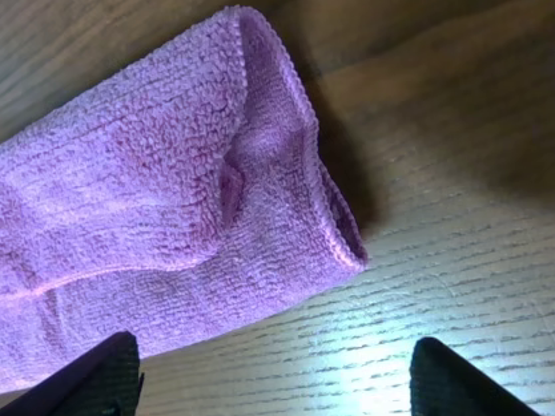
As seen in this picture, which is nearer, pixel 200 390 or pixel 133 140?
pixel 133 140

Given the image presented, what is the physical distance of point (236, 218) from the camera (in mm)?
150

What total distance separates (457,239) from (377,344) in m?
0.048

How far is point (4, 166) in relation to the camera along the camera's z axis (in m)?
0.173

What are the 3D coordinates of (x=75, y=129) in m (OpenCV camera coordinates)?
(-0.072, -0.028, 0.153)

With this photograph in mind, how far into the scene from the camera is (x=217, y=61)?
129 millimetres

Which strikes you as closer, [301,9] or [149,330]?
[301,9]

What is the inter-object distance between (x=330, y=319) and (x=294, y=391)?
37mm

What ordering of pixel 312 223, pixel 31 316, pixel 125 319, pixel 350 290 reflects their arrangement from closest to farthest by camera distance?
pixel 312 223 < pixel 350 290 < pixel 125 319 < pixel 31 316

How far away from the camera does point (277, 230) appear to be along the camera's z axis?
0.141 m

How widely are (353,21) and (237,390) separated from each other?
0.152m

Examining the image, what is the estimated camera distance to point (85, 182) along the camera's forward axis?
157 millimetres

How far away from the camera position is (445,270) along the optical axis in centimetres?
14.0

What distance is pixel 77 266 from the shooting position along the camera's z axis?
179 millimetres

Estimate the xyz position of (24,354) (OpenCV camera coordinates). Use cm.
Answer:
(-12.6, 7.3, 21.2)

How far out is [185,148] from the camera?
139 millimetres

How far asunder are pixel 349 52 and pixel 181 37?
5.4 cm

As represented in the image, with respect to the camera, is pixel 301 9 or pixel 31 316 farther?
pixel 31 316

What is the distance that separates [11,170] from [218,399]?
0.131 metres

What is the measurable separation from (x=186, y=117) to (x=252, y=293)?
0.205ft

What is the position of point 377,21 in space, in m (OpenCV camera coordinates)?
(0.031, -0.058, 0.134)

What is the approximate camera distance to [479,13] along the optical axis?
0.401 feet

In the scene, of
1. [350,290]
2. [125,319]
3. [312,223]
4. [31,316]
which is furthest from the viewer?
[31,316]
